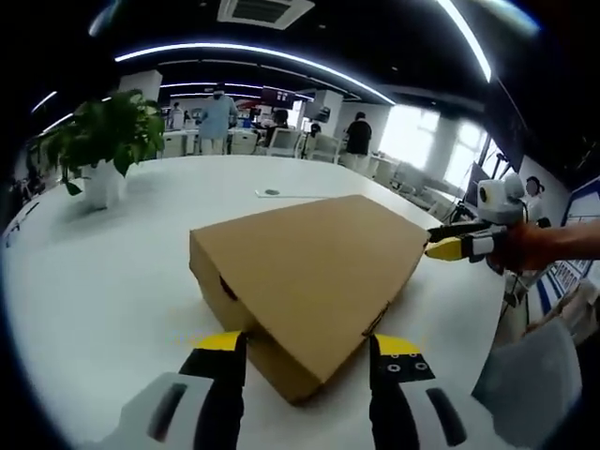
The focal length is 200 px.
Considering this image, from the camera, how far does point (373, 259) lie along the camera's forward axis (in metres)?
0.170

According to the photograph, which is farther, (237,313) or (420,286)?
(420,286)

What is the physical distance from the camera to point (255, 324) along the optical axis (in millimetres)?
102

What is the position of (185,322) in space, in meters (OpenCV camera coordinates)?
(-0.131, 0.082, 0.167)

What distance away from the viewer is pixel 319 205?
0.236 metres

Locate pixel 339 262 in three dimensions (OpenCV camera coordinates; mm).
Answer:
(24, 14, 155)

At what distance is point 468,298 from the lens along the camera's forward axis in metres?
0.302

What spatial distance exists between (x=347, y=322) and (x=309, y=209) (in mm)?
142

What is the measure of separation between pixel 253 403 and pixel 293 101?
11.522 feet

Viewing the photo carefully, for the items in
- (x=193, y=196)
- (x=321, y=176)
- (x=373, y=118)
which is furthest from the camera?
(x=373, y=118)

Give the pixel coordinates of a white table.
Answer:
[103, 272]

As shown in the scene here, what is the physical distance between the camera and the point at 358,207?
264mm

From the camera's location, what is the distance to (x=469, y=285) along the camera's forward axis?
13.67 inches

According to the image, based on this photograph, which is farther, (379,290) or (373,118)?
(373,118)

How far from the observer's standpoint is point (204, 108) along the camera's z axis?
1829 millimetres

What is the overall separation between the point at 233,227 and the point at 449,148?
4.657 metres

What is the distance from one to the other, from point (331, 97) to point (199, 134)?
13.956 ft

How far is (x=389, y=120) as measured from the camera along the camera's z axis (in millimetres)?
4001

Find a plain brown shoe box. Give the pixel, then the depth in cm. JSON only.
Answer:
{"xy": [314, 272], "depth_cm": 13.8}
